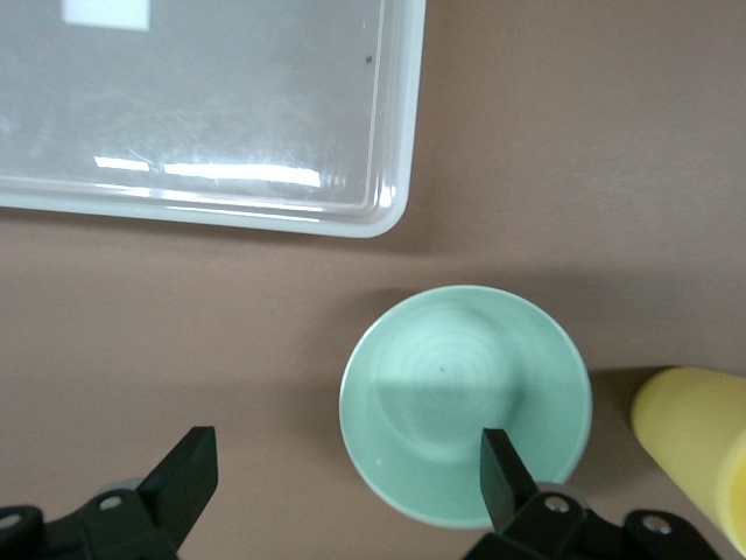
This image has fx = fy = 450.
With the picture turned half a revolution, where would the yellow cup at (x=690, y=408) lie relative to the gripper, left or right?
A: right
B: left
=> B
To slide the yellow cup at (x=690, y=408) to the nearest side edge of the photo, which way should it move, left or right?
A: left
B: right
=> B
